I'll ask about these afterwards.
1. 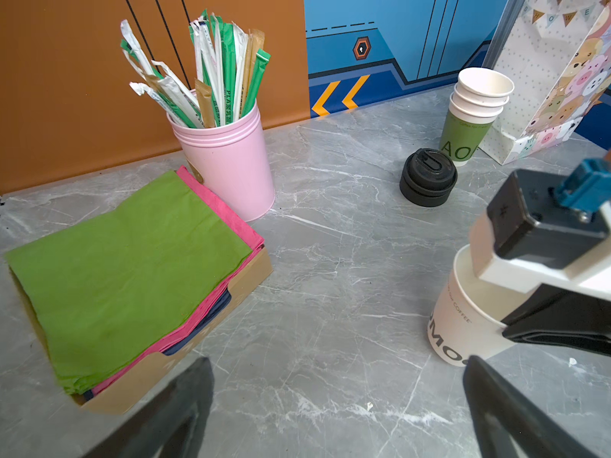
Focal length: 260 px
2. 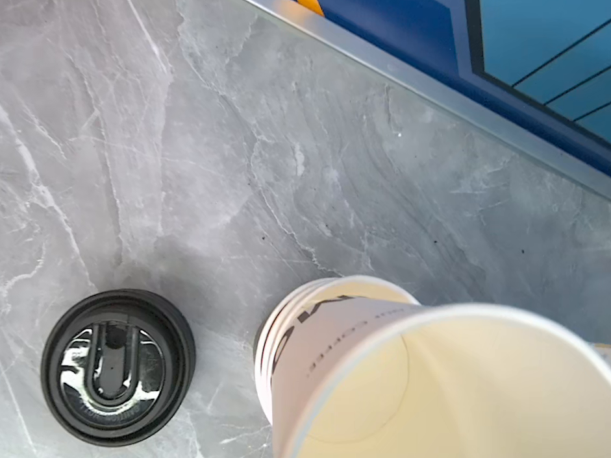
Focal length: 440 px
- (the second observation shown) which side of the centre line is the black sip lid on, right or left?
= left
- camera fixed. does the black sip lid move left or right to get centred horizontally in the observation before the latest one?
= left
